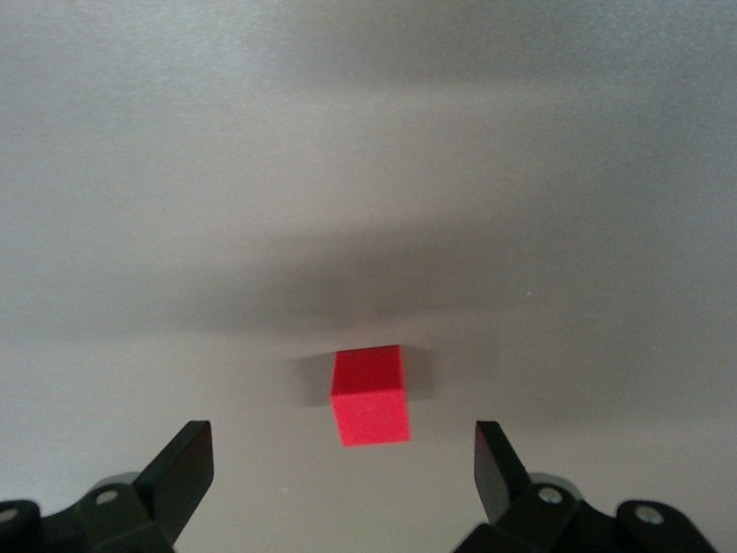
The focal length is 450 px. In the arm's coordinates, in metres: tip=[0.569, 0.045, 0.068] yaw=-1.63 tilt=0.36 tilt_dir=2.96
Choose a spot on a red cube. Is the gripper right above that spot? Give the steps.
Red cube: at (371, 396)
Spot straight below the gripper: (357, 345)
Error right in the picture: about 0.008 m
Error up in the picture: about -0.008 m
Picture right, in the arm's axes = (cos(yaw), sin(yaw)) = (cos(-1.63), sin(-1.63)) = (-0.059, -0.998)
Picture up, in the arm's axes = (-sin(yaw), cos(yaw)) = (0.998, -0.059)
Move = error right * picture right + error up * picture up = 0.008 * (-0.059, -0.998) + (-0.008) * (0.998, -0.059) = (-0.008, -0.008) m
New position = tip + move = (0.569, 0.045) + (-0.008, -0.008) = (0.561, 0.037) m
Distance to move = sqrt((-0.008)^2 + (-0.008)^2) = 0.011 m
Lined up (within 0.02 m)? 0.011 < 0.02, so yes
